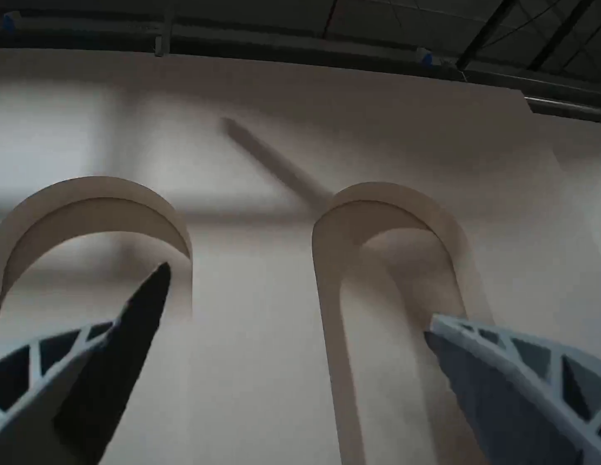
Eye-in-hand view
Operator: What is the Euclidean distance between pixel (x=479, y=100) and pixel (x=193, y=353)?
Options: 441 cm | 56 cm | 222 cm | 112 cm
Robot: 222 cm
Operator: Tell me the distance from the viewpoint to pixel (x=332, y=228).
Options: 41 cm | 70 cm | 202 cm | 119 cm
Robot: 202 cm
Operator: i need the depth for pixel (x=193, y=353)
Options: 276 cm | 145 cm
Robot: 145 cm
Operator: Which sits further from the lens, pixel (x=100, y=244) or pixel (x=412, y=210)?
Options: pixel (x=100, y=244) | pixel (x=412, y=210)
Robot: pixel (x=412, y=210)
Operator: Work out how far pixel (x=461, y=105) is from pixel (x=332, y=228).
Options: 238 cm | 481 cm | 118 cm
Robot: 118 cm
